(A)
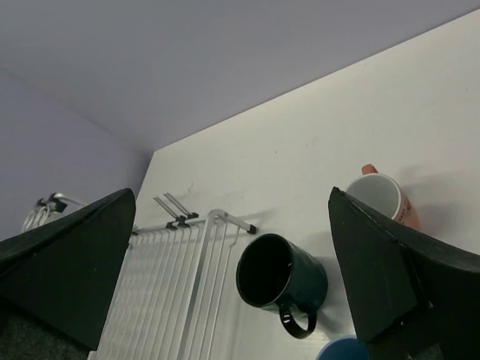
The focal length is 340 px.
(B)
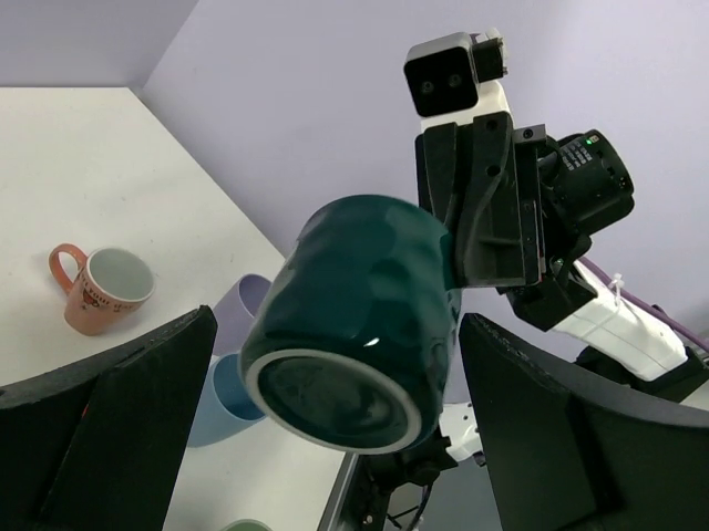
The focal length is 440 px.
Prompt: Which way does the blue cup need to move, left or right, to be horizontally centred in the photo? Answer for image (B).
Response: Right.

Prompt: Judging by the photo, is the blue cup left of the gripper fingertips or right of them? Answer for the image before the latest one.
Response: Right.

